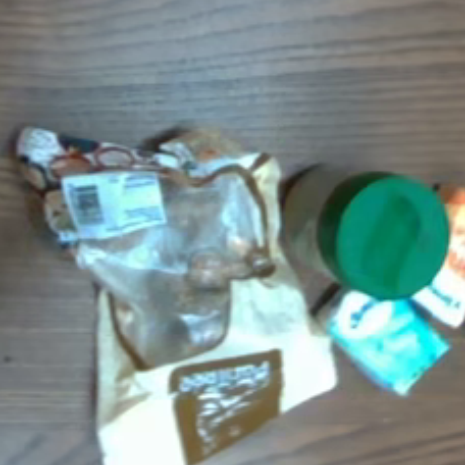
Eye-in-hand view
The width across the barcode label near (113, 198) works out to 49 millimeters.
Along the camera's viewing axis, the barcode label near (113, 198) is 346 millimeters out.
